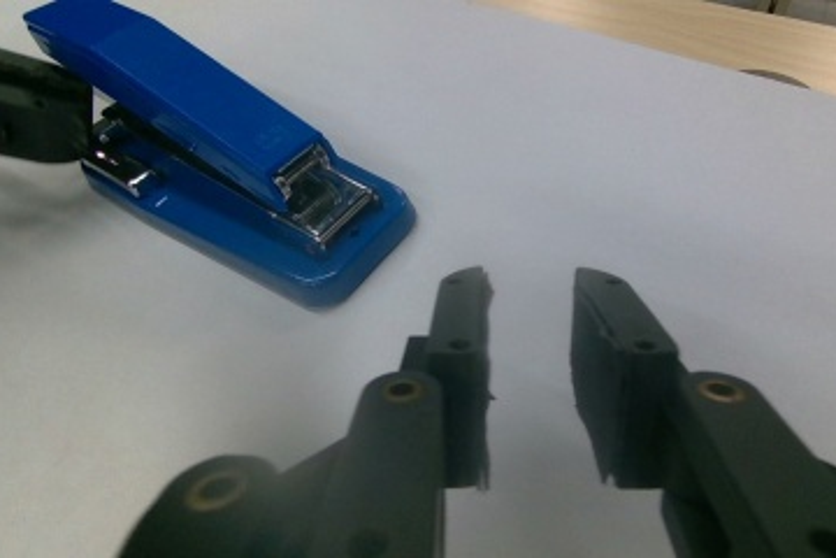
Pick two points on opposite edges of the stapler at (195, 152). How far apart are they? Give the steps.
Real size ≈ 13.4 cm
Edges: (39, 45), (368, 271)
Size in pixels = √((368 − 39)² + (271 − 45)²) = 399 px
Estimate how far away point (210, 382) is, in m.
0.142
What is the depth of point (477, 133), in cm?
20.1
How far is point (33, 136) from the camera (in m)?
0.169
